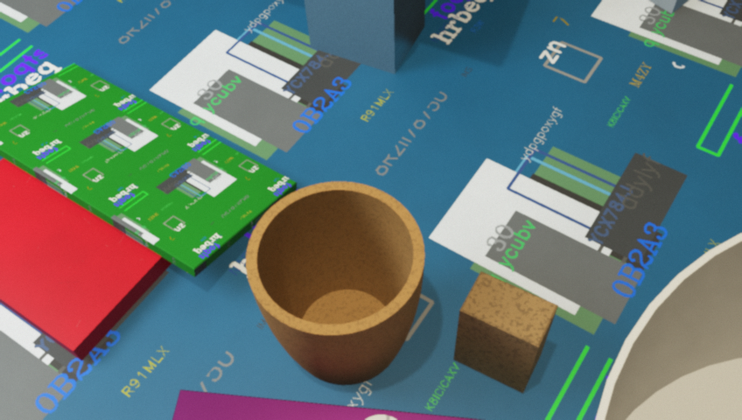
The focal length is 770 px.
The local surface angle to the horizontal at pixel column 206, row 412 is 0 degrees.
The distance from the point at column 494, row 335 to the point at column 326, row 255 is 9 centimeters.
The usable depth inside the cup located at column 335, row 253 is 7 centimeters.
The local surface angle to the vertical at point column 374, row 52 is 0 degrees.
